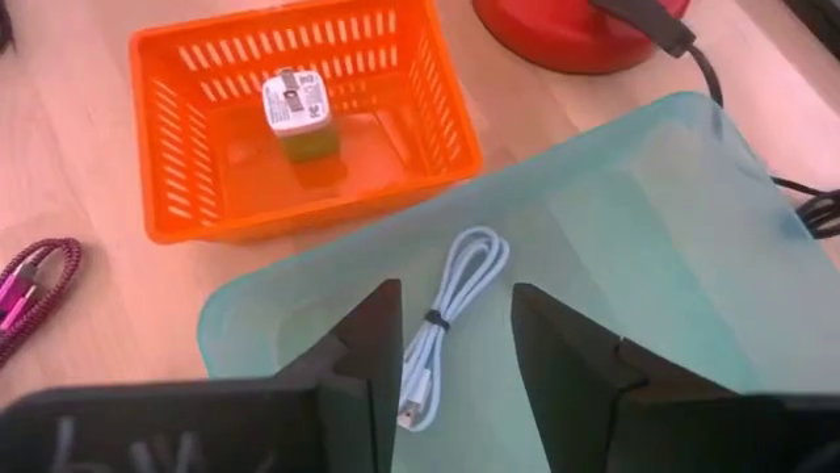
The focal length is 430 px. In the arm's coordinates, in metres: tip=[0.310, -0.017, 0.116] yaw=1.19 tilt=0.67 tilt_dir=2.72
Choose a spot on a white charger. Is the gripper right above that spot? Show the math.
White charger: at (301, 107)
Where the gripper would land: (430, 343)
Offset right in the picture ~ -0.069 m
Offset up in the picture ~ 0.119 m
Picture right, in the arm's axes = (cos(yaw), sin(yaw)) = (cos(1.19), sin(1.19)) = (0.372, 0.928)
Picture up, in the arm's axes = (-sin(yaw), cos(yaw)) = (-0.928, 0.372)
Move = offset right * picture right + offset up * picture up = -0.069 * (0.372, 0.928) + 0.119 * (-0.928, 0.372) = (-0.136, -0.020) m
Goal = tip + move = (0.310, -0.017) + (-0.136, -0.020) = (0.174, -0.037) m
Distance to move = sqrt((-0.136)**2 + (-0.020)**2) = 0.137 m
Lined up (within 0.02 m)? 0.137 >= 0.02, so no
